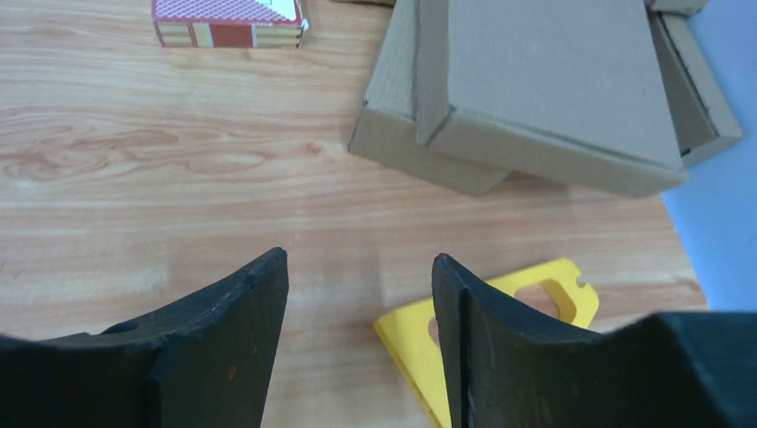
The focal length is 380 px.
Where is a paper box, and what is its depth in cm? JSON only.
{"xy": [195, 22], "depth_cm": 23.7}
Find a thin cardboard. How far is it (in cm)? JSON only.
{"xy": [708, 129], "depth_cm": 28.9}
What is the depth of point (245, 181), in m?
0.22
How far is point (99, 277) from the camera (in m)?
0.19
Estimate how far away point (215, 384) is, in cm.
8.5
